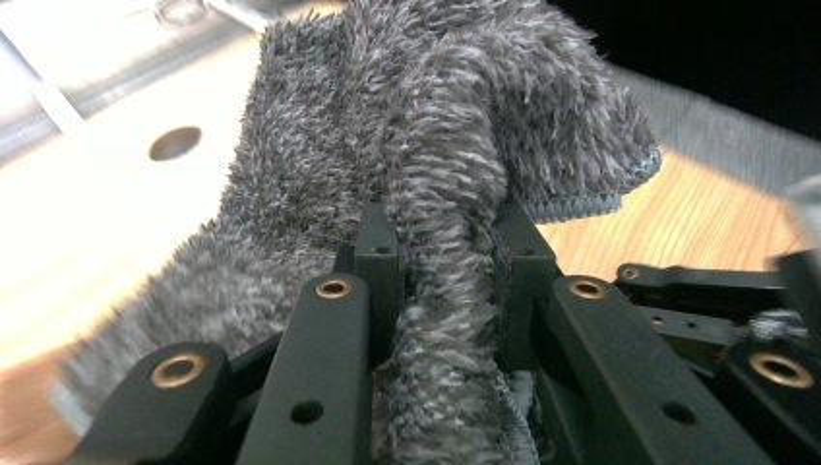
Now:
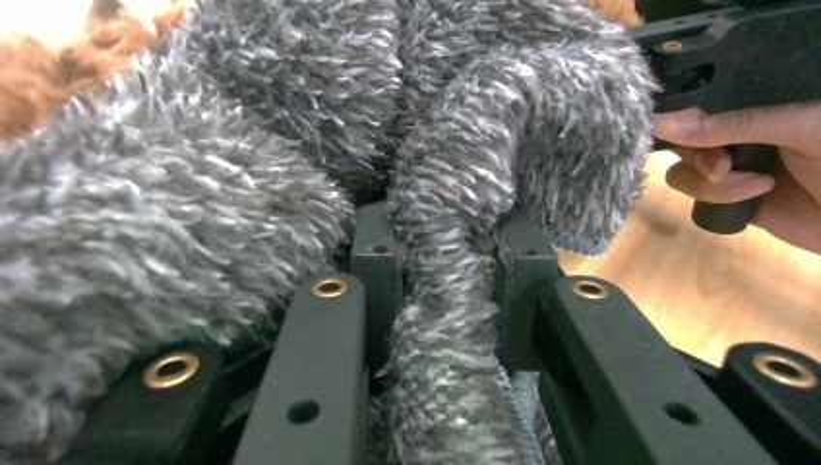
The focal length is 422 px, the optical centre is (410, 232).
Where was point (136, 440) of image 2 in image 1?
on the gripper
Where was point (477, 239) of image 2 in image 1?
moved
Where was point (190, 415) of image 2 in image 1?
on the gripper
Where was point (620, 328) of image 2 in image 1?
on the gripper
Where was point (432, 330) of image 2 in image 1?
moved
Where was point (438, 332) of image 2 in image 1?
moved
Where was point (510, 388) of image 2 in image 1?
moved
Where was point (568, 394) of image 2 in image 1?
on the gripper
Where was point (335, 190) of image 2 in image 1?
moved
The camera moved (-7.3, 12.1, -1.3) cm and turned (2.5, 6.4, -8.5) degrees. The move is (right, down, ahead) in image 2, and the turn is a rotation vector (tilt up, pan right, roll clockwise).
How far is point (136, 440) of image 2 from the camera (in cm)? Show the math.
Match in image 1: it moves with the camera, so can't triangulate
Estimated depth: about 4.8 cm
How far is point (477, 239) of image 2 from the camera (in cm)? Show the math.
Match in image 1: it moved, so can't triangulate
Estimated depth: about 9.1 cm
